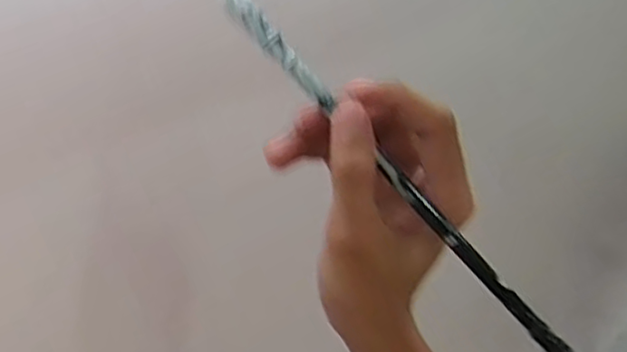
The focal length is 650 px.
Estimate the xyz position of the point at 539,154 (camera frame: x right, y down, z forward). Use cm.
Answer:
(45.5, -4.4, 131.0)

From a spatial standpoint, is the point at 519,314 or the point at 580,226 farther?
the point at 580,226

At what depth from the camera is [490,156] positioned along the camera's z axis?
1.385m

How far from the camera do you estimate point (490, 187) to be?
1.421 metres

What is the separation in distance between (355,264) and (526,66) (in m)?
0.972

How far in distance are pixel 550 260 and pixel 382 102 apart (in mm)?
1273

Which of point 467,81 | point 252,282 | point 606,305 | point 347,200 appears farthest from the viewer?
point 606,305

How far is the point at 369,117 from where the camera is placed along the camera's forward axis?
28.0 cm

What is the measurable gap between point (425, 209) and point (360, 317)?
0.066 metres

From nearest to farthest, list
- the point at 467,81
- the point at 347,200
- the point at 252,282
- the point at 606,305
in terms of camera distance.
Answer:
the point at 347,200 < the point at 252,282 < the point at 467,81 < the point at 606,305

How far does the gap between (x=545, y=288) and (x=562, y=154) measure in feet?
1.160

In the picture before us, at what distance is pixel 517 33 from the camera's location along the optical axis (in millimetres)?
1117

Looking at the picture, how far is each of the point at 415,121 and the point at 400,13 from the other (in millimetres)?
1067

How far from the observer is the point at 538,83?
116.9cm

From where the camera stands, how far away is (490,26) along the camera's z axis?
45.20 inches

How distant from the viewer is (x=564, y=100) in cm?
117.0

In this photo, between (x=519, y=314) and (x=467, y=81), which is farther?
(x=467, y=81)

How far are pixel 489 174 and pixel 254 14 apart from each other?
1.198 m

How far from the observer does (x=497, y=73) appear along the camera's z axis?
1.228 m

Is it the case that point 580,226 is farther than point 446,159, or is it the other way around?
point 580,226

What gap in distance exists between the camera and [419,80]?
1.360 metres

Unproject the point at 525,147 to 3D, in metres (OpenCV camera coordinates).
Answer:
(0.431, -0.059, 1.322)

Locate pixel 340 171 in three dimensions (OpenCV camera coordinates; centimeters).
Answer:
(1.1, -0.2, 27.5)
